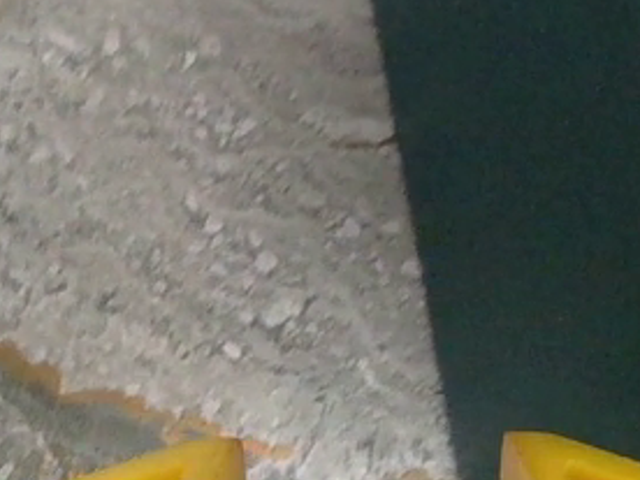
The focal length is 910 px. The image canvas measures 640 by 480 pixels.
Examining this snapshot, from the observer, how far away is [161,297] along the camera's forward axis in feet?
0.42

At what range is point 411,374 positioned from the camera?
0.15 m

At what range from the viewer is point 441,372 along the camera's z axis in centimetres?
14.6

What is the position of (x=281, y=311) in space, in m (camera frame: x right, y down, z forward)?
(-0.006, 0.010, 0.136)

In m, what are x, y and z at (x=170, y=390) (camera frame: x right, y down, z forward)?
(-0.021, 0.021, 0.130)

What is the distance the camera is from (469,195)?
12.2cm

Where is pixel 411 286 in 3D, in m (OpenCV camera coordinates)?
(0.015, 0.007, 0.145)

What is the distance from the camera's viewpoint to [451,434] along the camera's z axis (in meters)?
0.15

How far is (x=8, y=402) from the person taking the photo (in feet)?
0.40

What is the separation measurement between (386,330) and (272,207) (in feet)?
0.09

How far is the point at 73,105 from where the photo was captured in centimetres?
12.2

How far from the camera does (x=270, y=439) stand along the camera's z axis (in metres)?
0.14

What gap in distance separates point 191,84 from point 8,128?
25 millimetres

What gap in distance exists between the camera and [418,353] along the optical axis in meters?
0.15

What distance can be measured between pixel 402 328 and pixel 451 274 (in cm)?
1.5
